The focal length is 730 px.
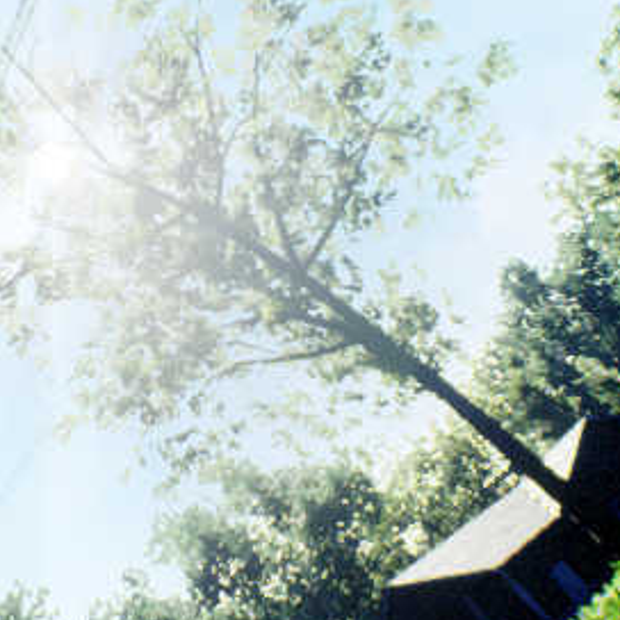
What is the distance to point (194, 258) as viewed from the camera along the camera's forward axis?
20782 millimetres

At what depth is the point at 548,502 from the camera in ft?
111

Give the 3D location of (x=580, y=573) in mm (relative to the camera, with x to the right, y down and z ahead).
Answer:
(10373, 10502, 33434)

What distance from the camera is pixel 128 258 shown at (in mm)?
18947

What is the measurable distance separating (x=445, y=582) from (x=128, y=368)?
55.1 ft

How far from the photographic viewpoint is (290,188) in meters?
19.2

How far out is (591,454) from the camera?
36.2 metres

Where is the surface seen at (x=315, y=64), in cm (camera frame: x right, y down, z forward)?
(-4, -768, 2259)

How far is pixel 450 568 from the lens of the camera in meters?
31.1

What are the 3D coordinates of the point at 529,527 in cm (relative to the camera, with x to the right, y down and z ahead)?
(808, 834, 3170)

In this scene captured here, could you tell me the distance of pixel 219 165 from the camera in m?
20.3

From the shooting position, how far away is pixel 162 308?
25.0 m

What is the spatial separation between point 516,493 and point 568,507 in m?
19.2

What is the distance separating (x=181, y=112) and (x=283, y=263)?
5.25 m

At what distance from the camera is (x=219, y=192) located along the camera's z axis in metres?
20.6
